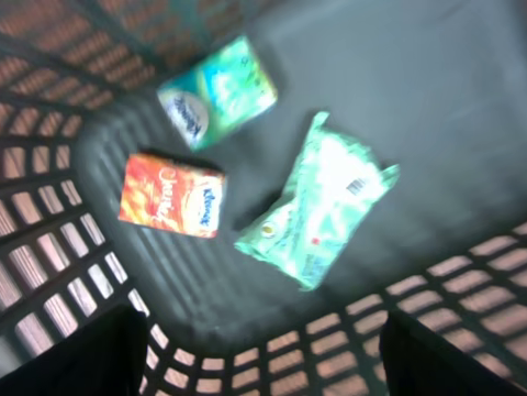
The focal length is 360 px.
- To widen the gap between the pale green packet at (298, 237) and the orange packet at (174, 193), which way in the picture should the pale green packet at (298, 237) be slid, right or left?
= right
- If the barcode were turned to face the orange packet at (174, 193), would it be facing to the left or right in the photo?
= left
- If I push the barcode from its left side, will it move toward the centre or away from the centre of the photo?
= away from the centre
